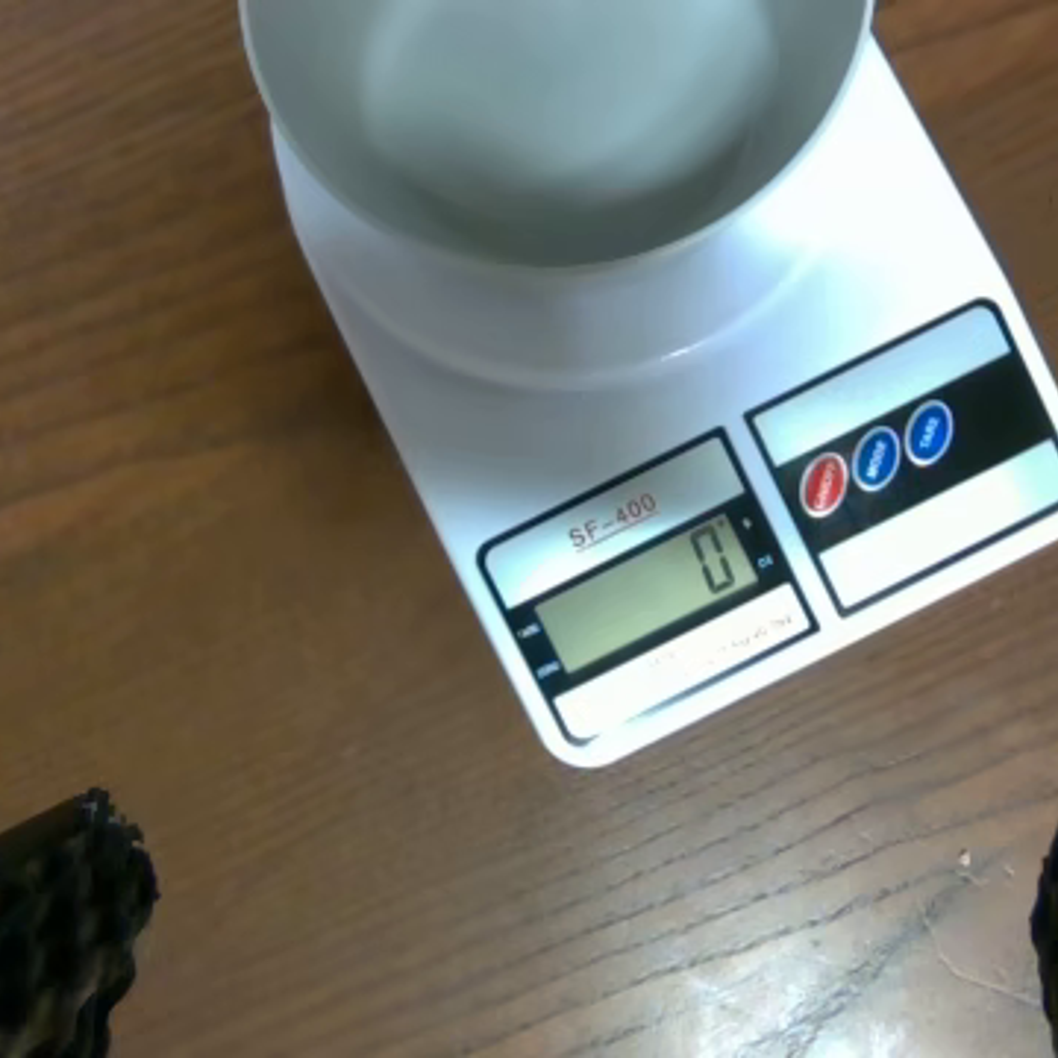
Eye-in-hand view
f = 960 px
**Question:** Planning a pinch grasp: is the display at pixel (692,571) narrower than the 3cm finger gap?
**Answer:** yes

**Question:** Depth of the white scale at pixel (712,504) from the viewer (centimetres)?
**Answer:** approximately 23.2cm

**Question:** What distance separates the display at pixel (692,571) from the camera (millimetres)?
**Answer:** approximately 232mm

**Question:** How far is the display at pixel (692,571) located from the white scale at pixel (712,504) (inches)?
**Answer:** approximately 0.7in

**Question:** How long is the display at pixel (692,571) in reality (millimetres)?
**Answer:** approximately 51mm

